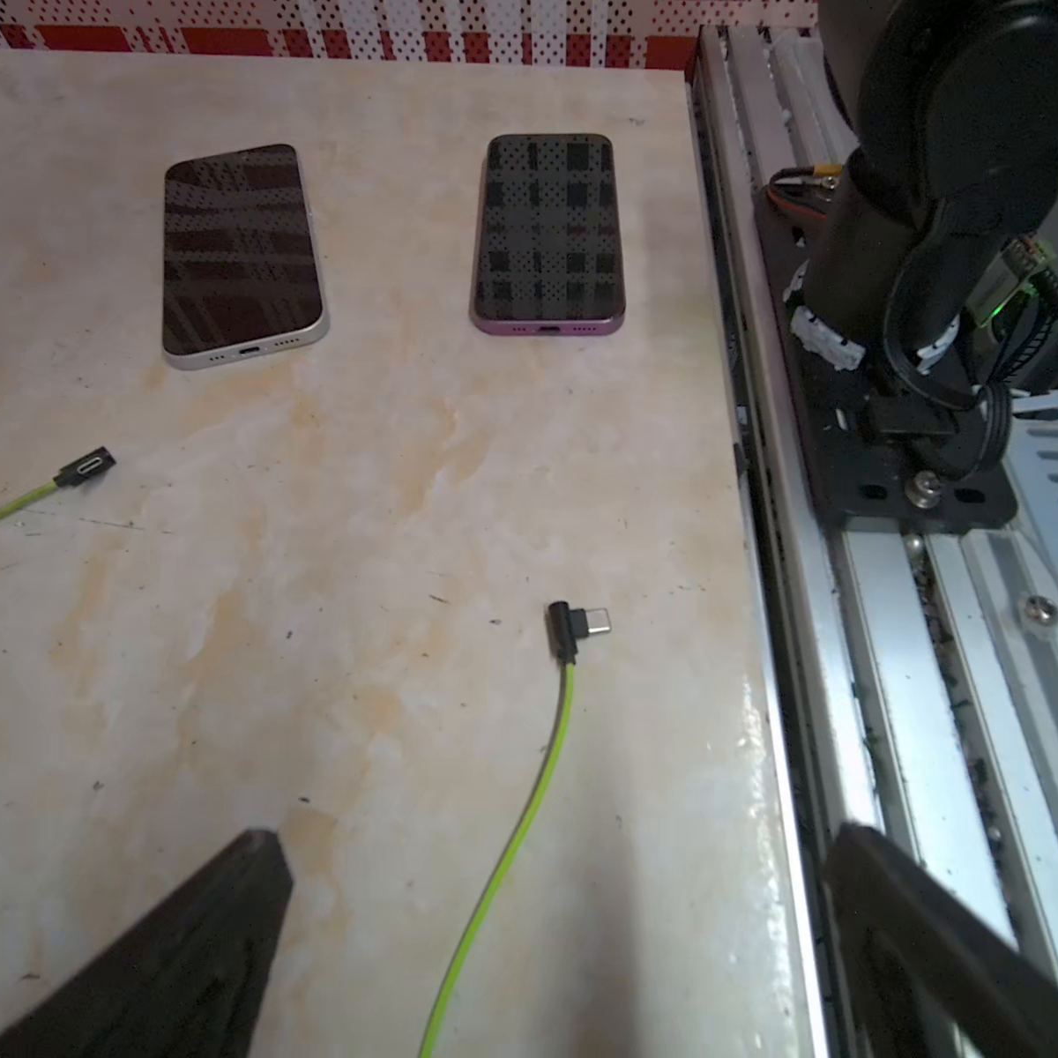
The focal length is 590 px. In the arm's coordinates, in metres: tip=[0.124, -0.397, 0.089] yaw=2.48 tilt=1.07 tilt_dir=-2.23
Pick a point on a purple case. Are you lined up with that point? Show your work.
Purple case: pixel (547, 255)
Where the gripper would land if lowered straight down: (559, 900)
Gap right in the image ≈ -0.003 m
Gap up in the image ≈ 0.258 m
Image right, in the arm's axes = (cos(yaw), sin(yaw)) = (cos(2.48), sin(2.48)) = (-0.789, 0.614)
Image up, in the arm's axes = (-sin(yaw), cos(yaw)) = (-0.614, -0.789)
Move = gap right × image right + gap up × image up = -0.003 × (-0.789, 0.614) + 0.258 × (-0.614, -0.789) = (-0.156, -0.205) m
New position = tip + move = (0.124, -0.397) + (-0.156, -0.205) = (-0.032, -0.602) m
Length of the move = √((-0.156)² + (-0.205)²) = 0.258 m
Lined up (within 0.02 m)? 0.258 ≥ 0.02, so no
